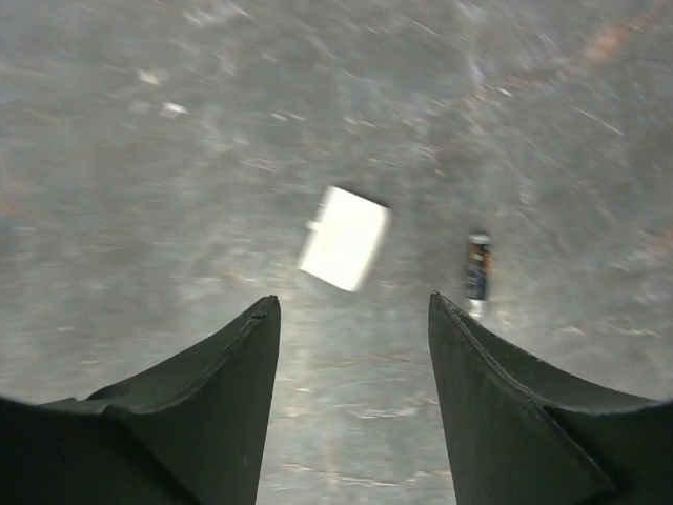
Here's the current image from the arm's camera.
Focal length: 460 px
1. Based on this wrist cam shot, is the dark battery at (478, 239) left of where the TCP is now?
no
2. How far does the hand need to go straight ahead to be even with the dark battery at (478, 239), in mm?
about 70 millimeters
